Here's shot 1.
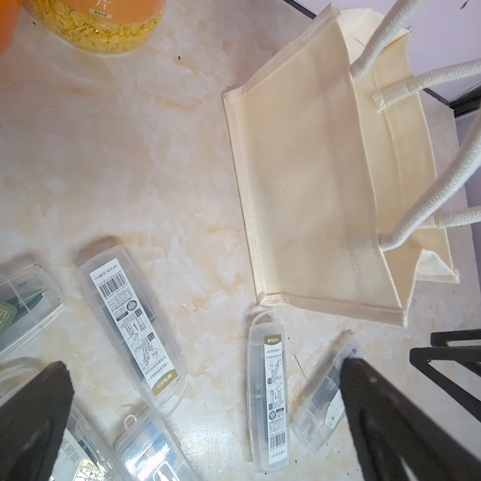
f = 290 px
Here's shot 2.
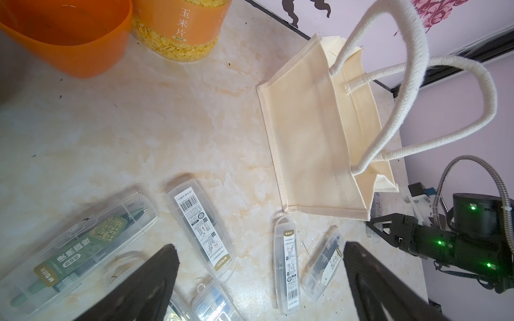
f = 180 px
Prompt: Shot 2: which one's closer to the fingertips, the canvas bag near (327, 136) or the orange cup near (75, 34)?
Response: canvas bag

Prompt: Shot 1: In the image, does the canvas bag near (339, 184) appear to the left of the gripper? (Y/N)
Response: N.

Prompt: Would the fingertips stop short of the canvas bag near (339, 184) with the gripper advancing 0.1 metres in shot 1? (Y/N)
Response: Y.

